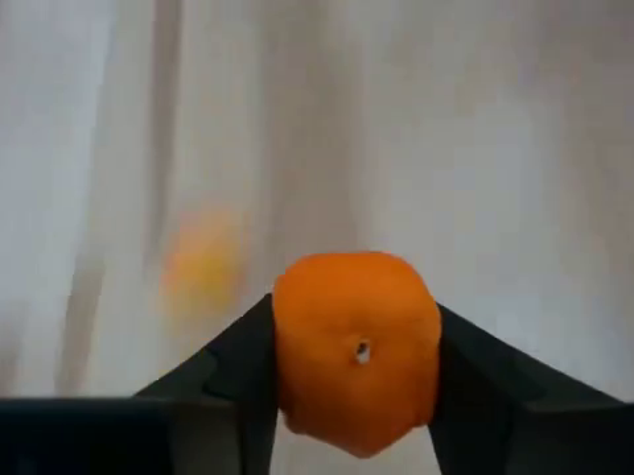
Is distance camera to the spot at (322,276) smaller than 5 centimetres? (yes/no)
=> No.
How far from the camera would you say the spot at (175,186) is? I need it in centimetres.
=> The spot at (175,186) sits about 19.2 centimetres away.
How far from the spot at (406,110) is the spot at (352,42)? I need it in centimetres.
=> Somewhere around 4.9 centimetres.
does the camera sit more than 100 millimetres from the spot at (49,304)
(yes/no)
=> Yes.
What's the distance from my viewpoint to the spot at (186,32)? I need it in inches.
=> Depth: 9.0 inches.
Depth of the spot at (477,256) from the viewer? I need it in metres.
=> Its depth is about 0.170 metres.
